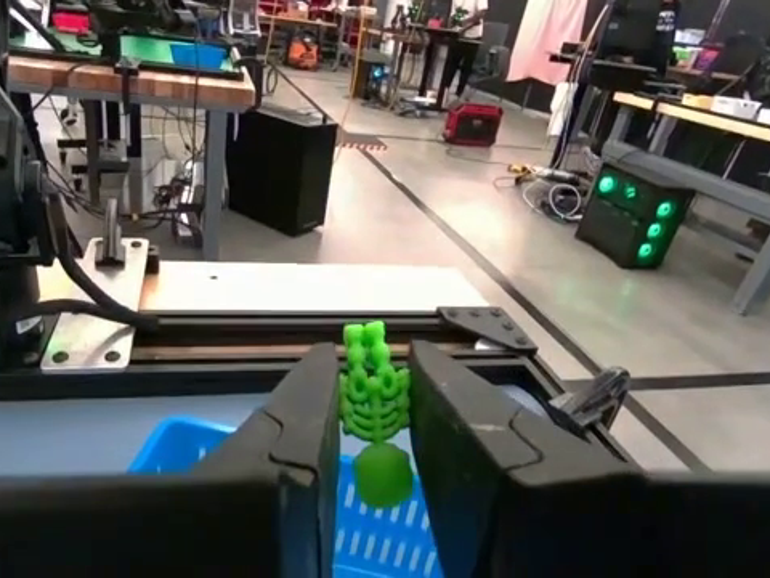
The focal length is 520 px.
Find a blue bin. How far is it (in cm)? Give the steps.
Position in the image: (202, 56)
Edges: (172, 56), (225, 56)
Apparent span = 225 - 172 = 53 px
True span: about 16.4 cm
Distance = focal length * true span / apparent span = 520 * 16.4 / 53 = 160.9 cm
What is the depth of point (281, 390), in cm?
8.3
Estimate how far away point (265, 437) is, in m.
0.068
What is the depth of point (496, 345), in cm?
40.1
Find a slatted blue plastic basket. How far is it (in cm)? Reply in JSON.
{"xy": [384, 537], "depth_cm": 23.7}
